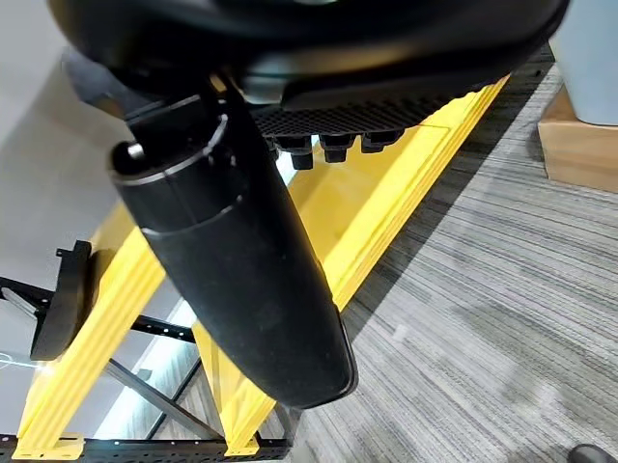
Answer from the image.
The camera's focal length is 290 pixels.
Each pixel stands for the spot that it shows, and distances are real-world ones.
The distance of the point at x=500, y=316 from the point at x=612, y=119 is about 38 cm.
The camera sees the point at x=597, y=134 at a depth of 47 cm.
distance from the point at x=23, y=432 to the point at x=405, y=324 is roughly 71 cm
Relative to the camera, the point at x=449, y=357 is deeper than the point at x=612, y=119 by 20 cm.
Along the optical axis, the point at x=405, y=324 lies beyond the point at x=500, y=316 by 12 cm.
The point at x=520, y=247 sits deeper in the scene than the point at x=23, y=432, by 23 cm.
